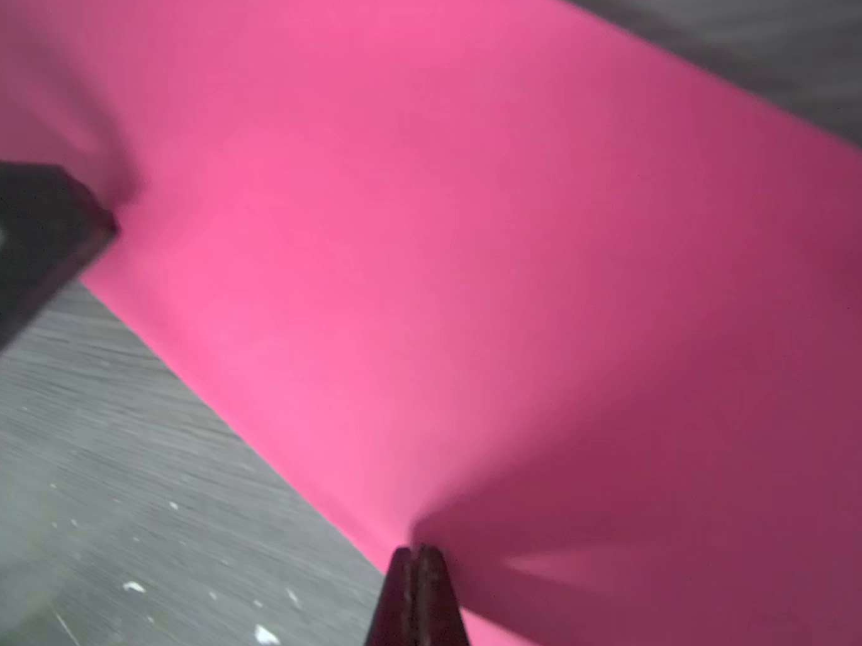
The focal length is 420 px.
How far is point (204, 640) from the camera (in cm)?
15.7
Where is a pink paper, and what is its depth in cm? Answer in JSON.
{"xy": [590, 331], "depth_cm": 6.4}
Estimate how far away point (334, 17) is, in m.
0.060
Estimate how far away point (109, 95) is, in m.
0.083
